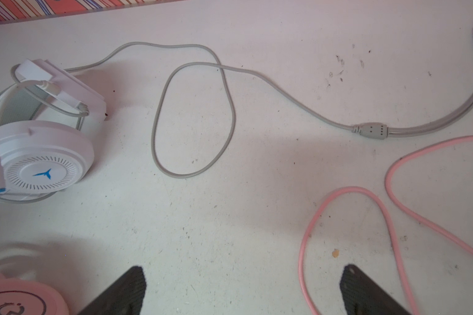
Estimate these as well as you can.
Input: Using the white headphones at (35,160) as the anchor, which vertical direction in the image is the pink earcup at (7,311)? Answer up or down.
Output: down
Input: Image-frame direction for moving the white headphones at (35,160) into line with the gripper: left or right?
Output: right
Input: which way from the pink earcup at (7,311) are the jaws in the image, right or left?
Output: right
